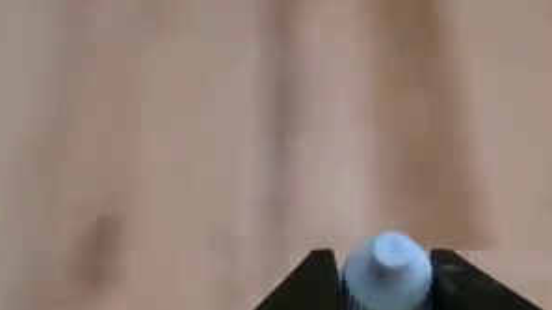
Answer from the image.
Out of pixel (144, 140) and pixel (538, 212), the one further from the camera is pixel (144, 140).
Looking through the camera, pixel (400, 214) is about 237 millimetres away.
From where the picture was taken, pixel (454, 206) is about 235 millimetres away.
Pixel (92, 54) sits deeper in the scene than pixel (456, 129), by 52 millimetres.
